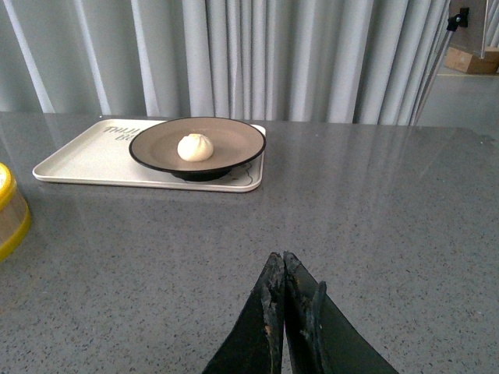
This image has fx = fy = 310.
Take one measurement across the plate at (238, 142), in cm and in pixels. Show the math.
Physical size ≈ 21.1 cm
Opposite edges: (129, 149), (263, 149)
Size in the image = 263 − 129 = 134 px
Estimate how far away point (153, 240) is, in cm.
37.7
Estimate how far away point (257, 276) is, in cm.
33.1
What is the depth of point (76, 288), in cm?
31.5
